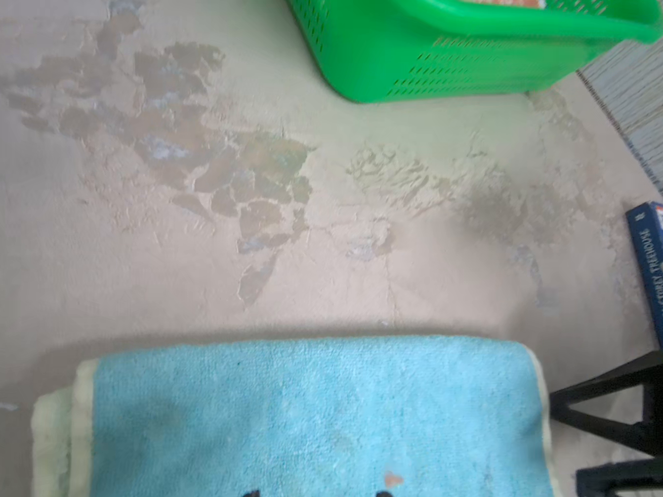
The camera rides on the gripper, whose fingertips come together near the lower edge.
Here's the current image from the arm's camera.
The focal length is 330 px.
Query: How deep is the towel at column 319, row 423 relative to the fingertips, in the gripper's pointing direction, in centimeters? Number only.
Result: 6
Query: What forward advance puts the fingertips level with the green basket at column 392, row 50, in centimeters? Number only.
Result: 19
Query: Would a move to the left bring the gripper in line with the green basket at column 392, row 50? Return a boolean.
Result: false
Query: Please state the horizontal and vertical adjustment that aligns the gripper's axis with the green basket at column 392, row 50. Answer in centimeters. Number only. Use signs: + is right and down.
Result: [5, -12]
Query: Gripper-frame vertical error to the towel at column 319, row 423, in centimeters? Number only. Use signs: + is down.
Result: 4
